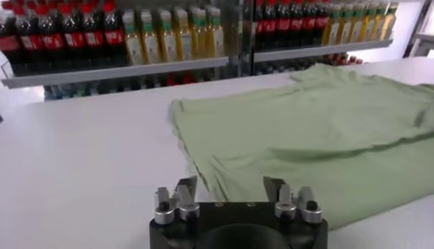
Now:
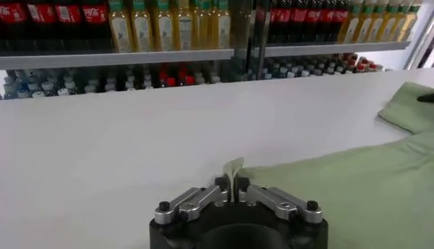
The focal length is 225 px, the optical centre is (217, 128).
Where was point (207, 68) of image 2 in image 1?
[208, 75]
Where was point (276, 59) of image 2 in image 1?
[269, 63]
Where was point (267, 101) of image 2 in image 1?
[240, 92]
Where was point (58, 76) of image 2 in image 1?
[85, 88]
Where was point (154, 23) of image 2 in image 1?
[160, 40]
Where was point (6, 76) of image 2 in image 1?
[44, 91]
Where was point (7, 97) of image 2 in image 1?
hidden
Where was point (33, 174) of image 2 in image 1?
[89, 136]
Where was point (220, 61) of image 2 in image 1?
[218, 68]
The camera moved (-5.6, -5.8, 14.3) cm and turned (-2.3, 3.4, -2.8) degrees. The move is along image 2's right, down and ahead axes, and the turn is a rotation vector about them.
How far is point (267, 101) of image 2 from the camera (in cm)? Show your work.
Match in image 1: (240, 92)
Lens distortion: small
Corrected for the turn = (240, 92) rotated by (2.3, -3.4, 2.8) degrees = (229, 84)
Shift in x = 229 − 267 = -38 px
Pixels from centre = 229 − 217 = 12 px
Depth = (focal length × move right − pixels from centre × move ahead) ÷ shift = (225 × (-5.6) − 12 × 14.3) ÷ (-38) = (-1260 − 171.6) ÷ (-38) = -1431.6 ÷ (-38) = 37.7 cm
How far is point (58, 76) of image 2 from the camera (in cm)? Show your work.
Match in image 1: (85, 88)
Lens distortion: small
Corrected for the turn = (85, 88) rotated by (2.3, -3.4, 2.8) degrees = (68, 70)
Shift in x = 68 − 58 = 10 px
Pixels from centre = 68 − 217 = -149 px
Depth = (focal length × move right − pixels from centre × move ahead) ÷ shift = (225 × (-5.6) − (-149) × 14.3) ÷ 10 = (-1260 − (-2130.7)) ÷ 10 = 870.7 ÷ 10 = 87.1 cm
